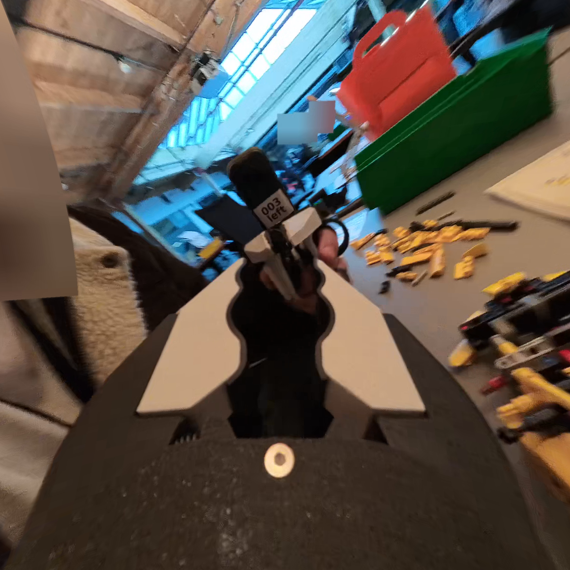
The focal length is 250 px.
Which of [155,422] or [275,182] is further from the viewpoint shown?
[275,182]

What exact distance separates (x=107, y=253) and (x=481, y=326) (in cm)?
33.0

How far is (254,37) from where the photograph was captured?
15.993 feet

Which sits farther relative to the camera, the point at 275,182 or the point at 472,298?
the point at 275,182

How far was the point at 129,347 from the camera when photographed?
0.22 m

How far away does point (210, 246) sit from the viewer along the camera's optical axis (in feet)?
11.37

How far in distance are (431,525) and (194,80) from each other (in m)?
5.24

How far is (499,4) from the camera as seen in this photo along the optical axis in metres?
2.29

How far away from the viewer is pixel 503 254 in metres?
0.24

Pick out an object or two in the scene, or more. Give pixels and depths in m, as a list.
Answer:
- green bin (454, 144): 0.406 m

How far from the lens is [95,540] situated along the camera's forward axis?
0.04m

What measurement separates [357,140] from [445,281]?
86.0 cm

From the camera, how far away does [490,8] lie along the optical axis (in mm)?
2431

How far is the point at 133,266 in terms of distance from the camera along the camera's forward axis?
327 mm

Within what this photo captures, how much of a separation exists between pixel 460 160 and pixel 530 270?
0.30 metres

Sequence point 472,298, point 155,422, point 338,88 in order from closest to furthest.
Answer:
1. point 155,422
2. point 472,298
3. point 338,88

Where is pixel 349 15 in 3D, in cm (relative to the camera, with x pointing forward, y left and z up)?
(498.8, -125.4, 527.6)

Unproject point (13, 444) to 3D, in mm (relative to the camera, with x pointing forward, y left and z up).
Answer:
(175, 192, -113)
